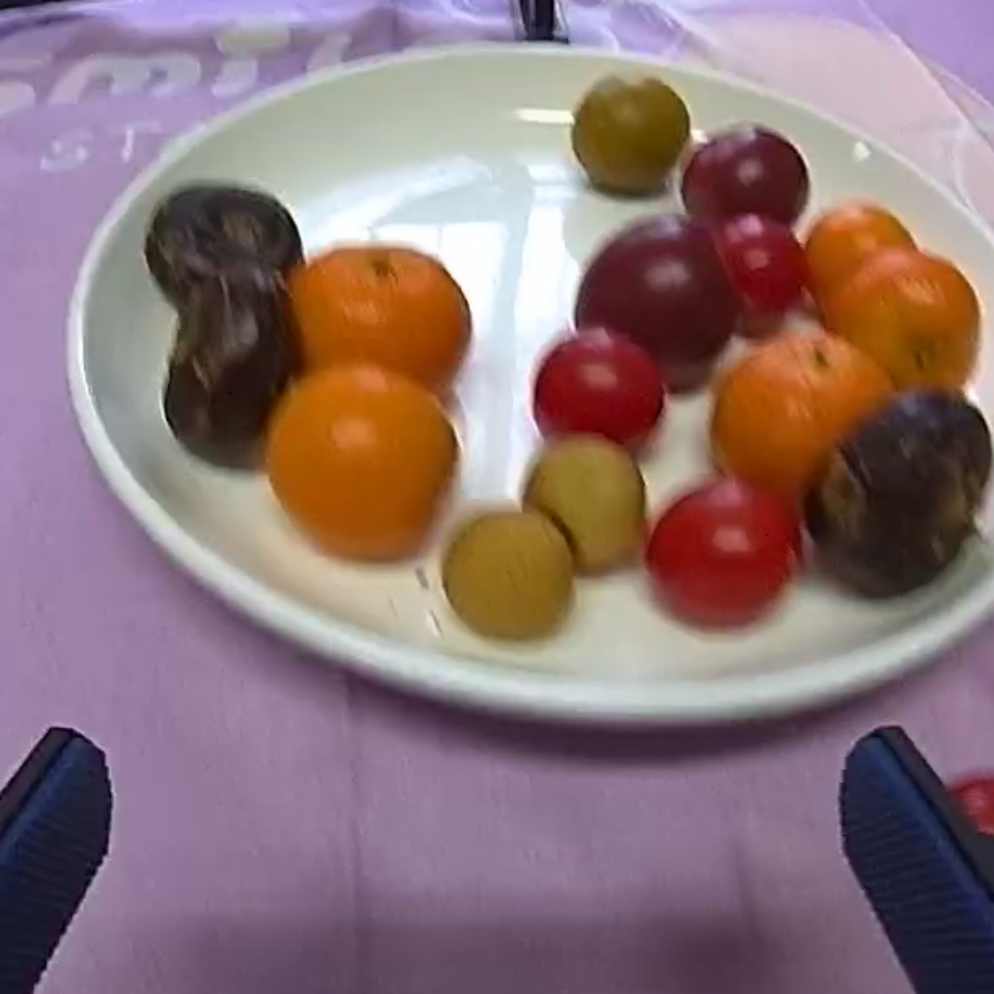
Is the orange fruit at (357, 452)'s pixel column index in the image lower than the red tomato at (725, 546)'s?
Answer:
Yes.
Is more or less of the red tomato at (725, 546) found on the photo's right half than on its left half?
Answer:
More.
